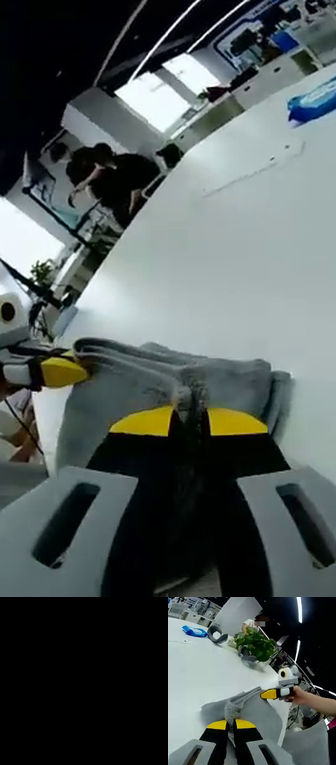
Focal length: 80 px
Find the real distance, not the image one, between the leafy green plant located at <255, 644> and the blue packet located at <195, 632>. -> Approximately 0.446 meters.
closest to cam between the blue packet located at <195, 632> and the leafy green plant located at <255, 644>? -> The blue packet.
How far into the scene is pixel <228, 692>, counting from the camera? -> Approximately 0.252 meters.
